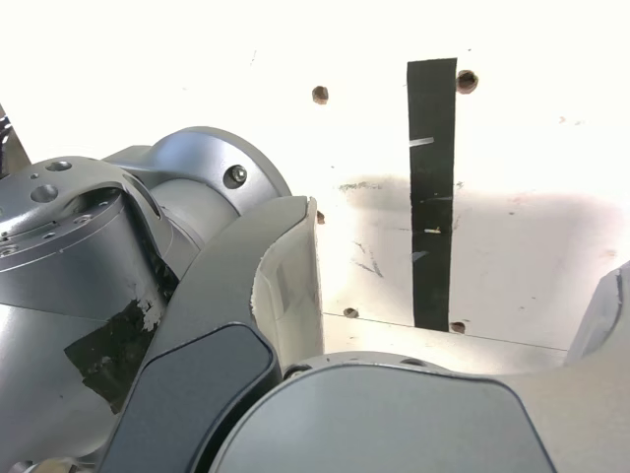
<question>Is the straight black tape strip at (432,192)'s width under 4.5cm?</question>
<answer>yes</answer>
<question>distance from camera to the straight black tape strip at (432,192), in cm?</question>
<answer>18.9cm</answer>
